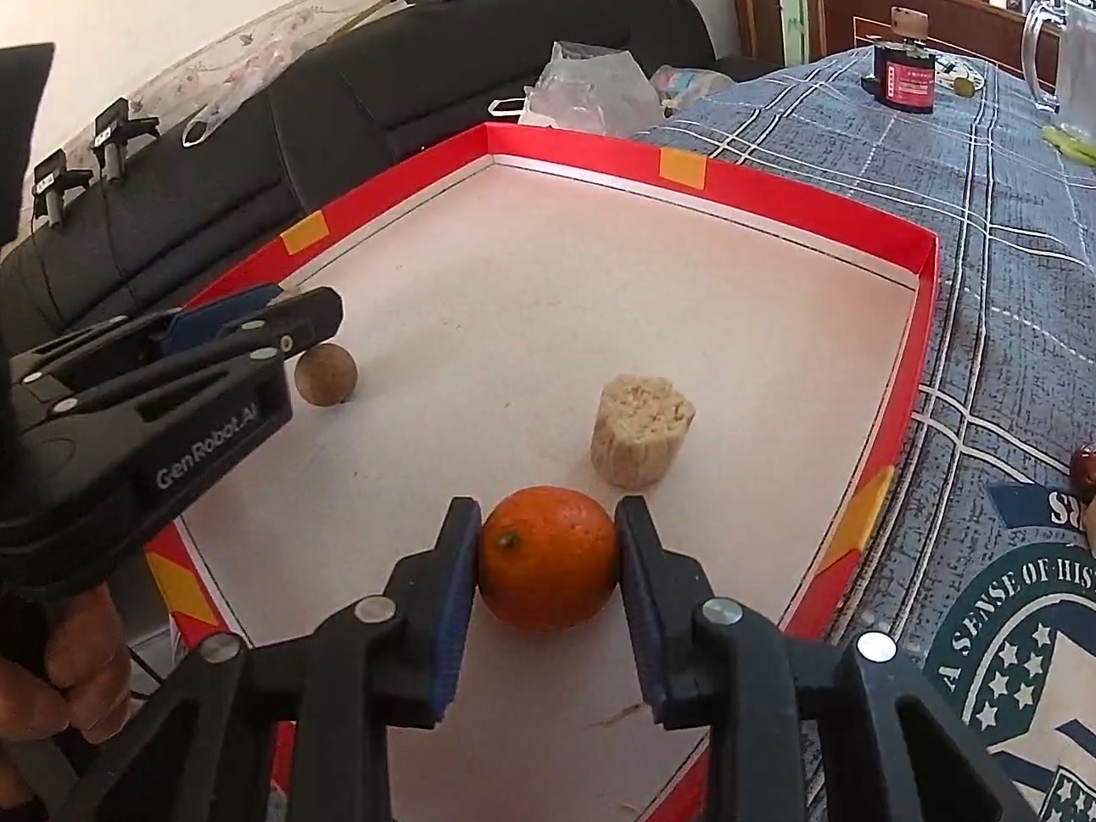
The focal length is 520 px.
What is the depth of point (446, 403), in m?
0.173
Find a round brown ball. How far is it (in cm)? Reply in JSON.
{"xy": [327, 373], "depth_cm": 17.1}
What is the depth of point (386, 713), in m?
0.064
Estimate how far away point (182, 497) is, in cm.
8.3
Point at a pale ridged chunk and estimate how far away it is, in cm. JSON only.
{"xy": [640, 431], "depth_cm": 12.3}
